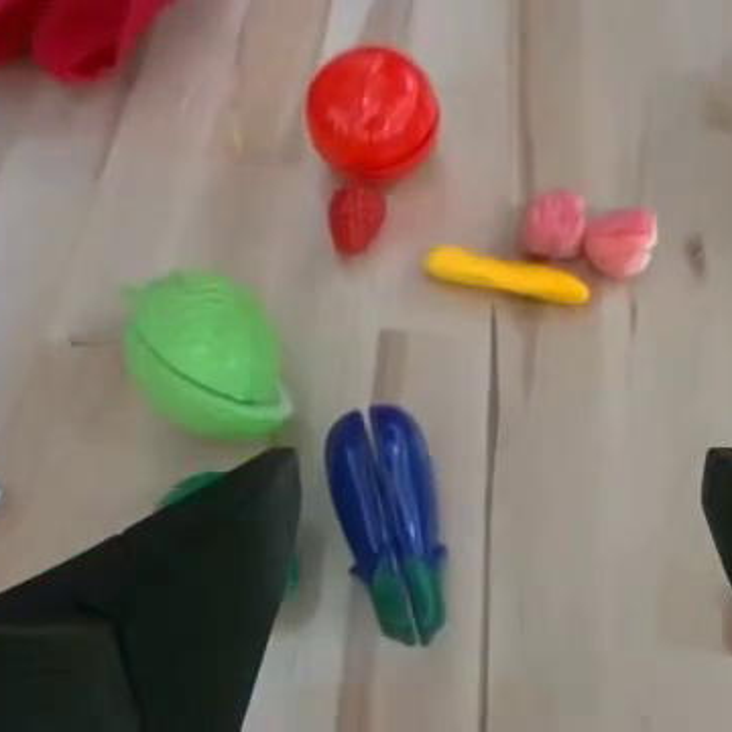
Input: If y counts upward from the bottom of the image, does max(y of the eggplant, y of the red ball) equal the y of the eggplant? Return JSON.
Output: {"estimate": "no"}
Input: If the photo were flipped upside down, which of the red ball or the eggplant would end up nearer the top edge? Return JSON.
Output: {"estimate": "the eggplant"}
